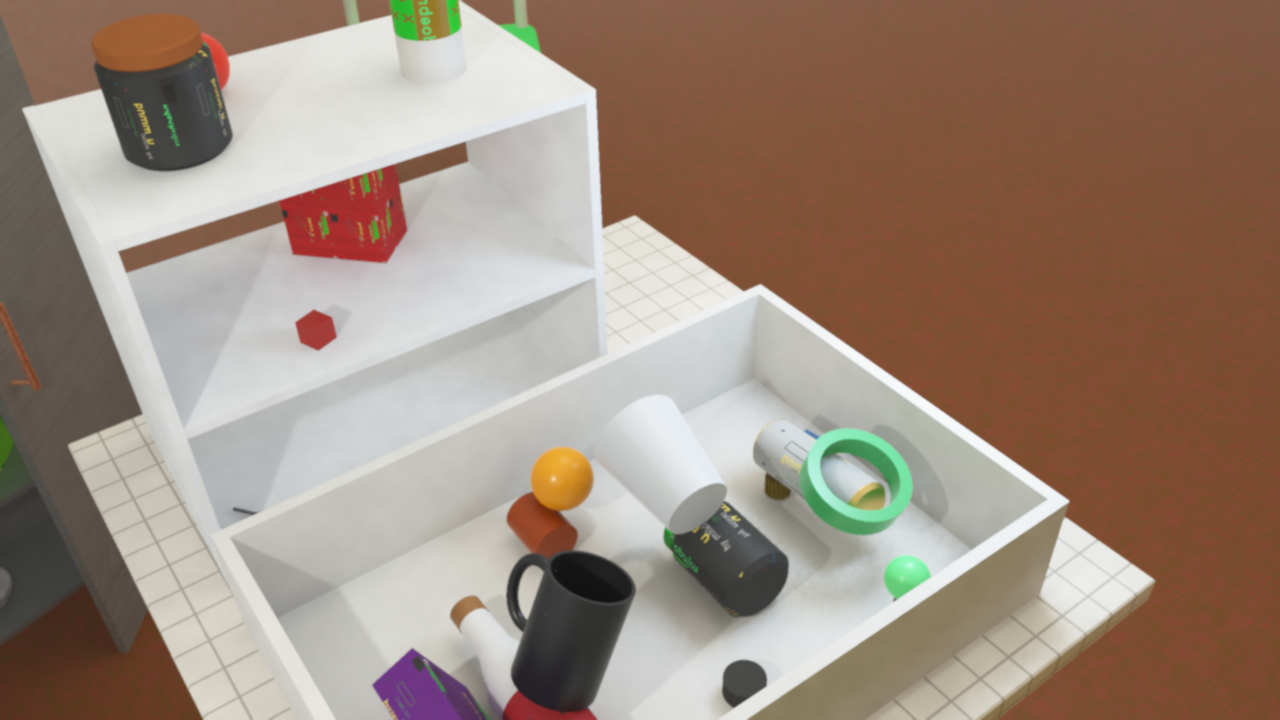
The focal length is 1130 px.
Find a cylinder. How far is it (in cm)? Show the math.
Position in the image: (540, 526)
Opposite edges: (524, 544), (557, 511)
Apparent size = √((557 − 524)² + (544 − 511)²) = 47 px
Real size ≈ 4.4 cm
Distance = focal length × real size ÷ apparent size = 1130 × 4.4 ÷ 47 = 105.8 cm
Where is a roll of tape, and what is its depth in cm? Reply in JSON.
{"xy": [839, 508], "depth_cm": 98.4}
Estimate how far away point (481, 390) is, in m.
1.25
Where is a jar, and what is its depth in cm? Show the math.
Position in the image: (161, 91)
Opposite edges: (140, 16), (182, 169)
Apparent size = √((182 − 140)² + (169 − 16)²) = 159 px
Real size ≈ 12.1 cm
Distance = focal length × real size ÷ apparent size = 1130 × 12.1 ÷ 159 = 86.0 cm
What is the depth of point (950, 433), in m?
1.02
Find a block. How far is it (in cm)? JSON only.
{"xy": [316, 329], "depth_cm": 99.6}
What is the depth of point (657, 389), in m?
1.17
